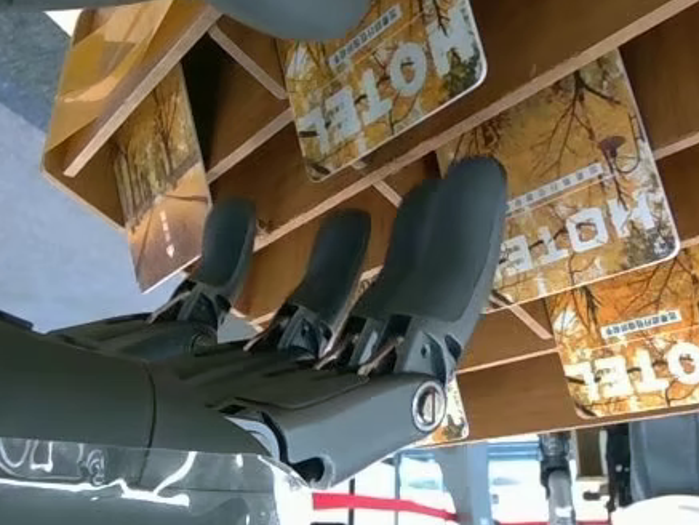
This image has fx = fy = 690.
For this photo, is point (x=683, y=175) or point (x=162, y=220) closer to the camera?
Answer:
Point (x=683, y=175).
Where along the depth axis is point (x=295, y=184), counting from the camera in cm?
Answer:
Approx. 18.2 cm.
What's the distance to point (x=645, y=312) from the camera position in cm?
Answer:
Approx. 18.5 cm.
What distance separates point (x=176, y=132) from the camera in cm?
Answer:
Approx. 19.0 cm.
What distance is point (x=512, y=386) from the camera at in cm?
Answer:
Approx. 22.0 cm.
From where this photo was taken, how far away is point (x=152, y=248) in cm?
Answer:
Approx. 20.5 cm.
